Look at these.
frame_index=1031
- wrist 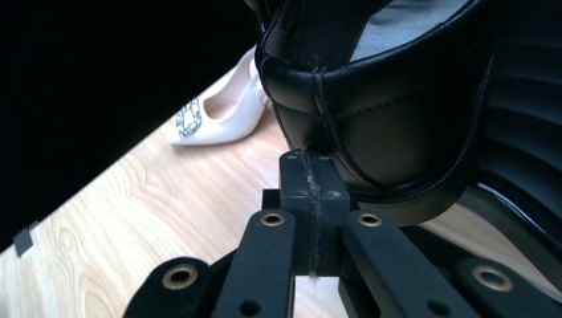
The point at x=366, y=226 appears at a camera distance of 70 millimeters.
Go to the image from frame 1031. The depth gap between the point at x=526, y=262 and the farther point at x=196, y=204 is 134 millimeters.
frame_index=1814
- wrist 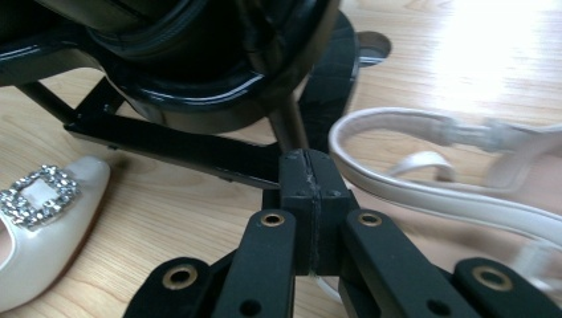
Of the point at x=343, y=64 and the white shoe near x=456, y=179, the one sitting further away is the point at x=343, y=64.
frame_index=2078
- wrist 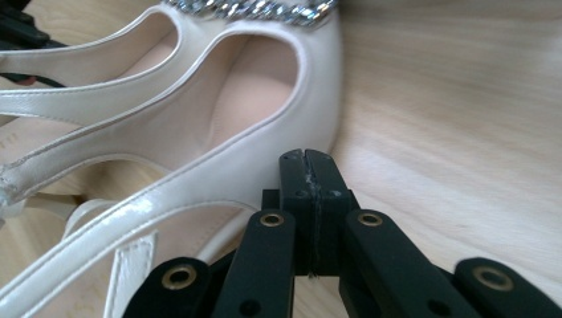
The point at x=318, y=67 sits 133 millimeters from the camera.
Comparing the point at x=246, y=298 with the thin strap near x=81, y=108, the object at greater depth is the thin strap near x=81, y=108.
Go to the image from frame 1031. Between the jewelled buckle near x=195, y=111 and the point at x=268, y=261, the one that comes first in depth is the point at x=268, y=261.
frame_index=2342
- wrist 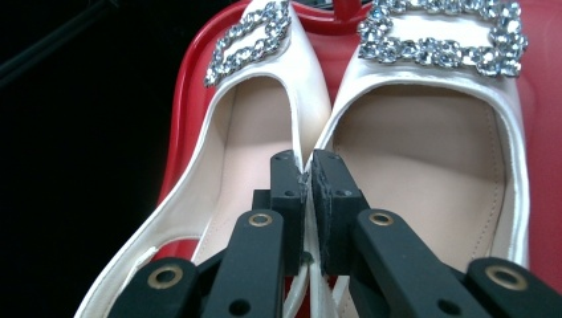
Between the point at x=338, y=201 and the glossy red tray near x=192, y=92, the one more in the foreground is the point at x=338, y=201.
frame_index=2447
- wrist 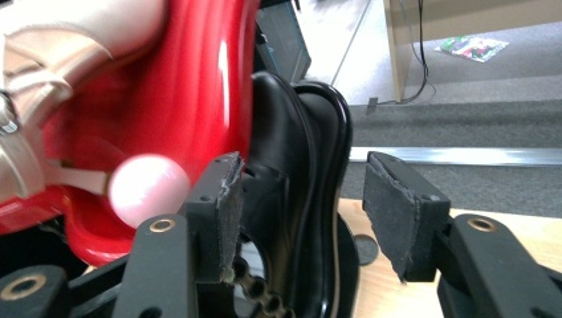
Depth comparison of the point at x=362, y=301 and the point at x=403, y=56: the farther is the point at x=403, y=56.
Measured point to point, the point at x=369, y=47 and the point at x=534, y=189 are 1412 millimeters apart.
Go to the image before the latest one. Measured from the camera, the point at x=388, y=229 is 67 millimeters away.
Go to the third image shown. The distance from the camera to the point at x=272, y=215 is 73 millimeters.
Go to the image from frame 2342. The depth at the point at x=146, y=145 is 1220 millimeters.
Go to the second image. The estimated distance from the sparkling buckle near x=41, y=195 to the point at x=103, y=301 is 86 millimeters.
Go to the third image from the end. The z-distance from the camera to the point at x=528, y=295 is 51 millimeters.
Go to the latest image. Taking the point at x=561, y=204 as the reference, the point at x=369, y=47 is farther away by 1089 millimeters.
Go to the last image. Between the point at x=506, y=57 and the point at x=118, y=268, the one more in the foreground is the point at x=118, y=268.
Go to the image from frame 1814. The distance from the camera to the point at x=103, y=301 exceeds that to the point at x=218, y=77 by 74 millimeters.
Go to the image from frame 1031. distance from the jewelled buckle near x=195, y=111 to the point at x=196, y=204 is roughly 128 millimeters
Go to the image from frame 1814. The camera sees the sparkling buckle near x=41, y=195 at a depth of 200 millimeters.
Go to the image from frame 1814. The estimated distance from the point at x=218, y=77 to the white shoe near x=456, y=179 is 157 millimeters.
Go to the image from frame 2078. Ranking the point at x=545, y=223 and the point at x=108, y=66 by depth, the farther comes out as the point at x=108, y=66.
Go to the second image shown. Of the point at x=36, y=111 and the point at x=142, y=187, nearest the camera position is the point at x=142, y=187.
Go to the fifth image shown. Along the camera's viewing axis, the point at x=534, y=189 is 1039 millimeters out.
